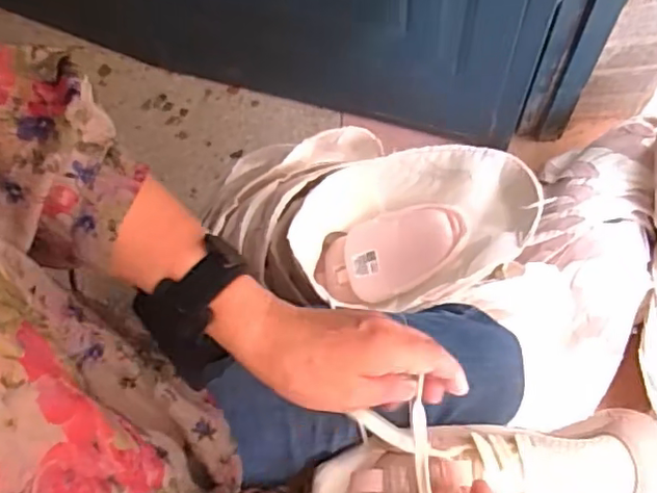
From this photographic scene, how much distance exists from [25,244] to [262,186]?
304 mm

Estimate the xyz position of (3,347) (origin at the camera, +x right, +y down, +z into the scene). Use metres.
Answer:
(-0.130, 0.041, 0.250)

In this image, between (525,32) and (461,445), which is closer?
(461,445)

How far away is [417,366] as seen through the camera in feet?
1.183

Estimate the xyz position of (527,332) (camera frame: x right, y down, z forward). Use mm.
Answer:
(255, 110, 798)

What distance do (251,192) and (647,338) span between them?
55.2 centimetres

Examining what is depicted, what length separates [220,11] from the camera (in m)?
0.896

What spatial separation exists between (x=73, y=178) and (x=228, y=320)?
11.0 cm

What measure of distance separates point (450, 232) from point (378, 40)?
0.415m

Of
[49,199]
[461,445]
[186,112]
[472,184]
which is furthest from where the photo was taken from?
[186,112]

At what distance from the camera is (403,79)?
0.922 meters

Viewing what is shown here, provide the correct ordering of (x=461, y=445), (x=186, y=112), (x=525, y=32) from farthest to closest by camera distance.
1. (x=186, y=112)
2. (x=525, y=32)
3. (x=461, y=445)

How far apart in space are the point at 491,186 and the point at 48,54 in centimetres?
37.3

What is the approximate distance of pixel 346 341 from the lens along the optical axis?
1.126 feet

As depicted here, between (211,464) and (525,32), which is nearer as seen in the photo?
(211,464)

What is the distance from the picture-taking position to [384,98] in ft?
3.176

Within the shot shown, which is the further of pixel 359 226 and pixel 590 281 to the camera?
pixel 590 281

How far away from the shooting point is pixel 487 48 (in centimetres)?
84.6

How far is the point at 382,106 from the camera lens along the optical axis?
98.8cm

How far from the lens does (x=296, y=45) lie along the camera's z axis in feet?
3.014

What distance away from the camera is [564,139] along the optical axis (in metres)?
1.070

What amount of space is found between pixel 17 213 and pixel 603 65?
0.847 metres

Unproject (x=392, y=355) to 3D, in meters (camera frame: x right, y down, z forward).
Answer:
(0.036, 0.061, 0.352)
